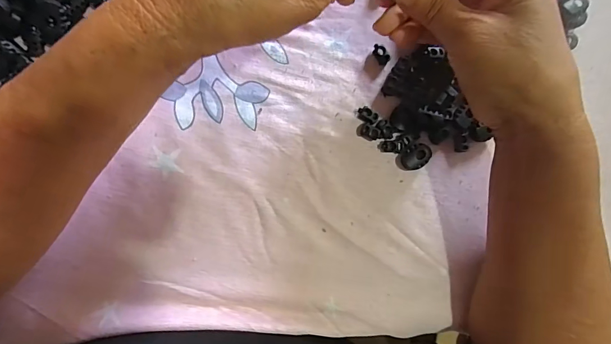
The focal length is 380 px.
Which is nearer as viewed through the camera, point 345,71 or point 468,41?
point 468,41

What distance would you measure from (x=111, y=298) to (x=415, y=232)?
22.8cm

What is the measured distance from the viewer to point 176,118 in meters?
0.273

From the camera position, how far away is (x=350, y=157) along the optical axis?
286mm

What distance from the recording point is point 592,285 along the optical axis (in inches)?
8.98

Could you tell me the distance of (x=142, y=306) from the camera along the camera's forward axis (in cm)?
26.9

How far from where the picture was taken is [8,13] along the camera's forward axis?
24.0 cm

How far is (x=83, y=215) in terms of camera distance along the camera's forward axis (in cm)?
26.9

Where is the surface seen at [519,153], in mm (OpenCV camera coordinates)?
(130, -11, 229)

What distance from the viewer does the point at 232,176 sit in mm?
277

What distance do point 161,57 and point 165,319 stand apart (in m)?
0.183

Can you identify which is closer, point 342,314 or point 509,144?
point 509,144

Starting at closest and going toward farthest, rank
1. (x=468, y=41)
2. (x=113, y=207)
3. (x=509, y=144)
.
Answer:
(x=468, y=41) < (x=509, y=144) < (x=113, y=207)

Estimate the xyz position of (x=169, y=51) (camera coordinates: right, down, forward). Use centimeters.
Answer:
(-6.2, -5.5, 17.2)

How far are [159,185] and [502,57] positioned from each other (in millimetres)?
233

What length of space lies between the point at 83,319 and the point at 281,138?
0.604 ft

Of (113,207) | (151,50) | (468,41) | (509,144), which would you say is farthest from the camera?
(113,207)

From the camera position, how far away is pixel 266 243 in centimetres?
27.9

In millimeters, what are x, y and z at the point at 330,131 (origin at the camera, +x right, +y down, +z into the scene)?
(19, -31, 285)

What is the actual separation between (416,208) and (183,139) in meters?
0.181

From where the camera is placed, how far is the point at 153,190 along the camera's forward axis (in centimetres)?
27.1

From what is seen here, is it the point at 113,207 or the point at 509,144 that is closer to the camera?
the point at 509,144

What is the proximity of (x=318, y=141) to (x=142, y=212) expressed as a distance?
0.449 ft
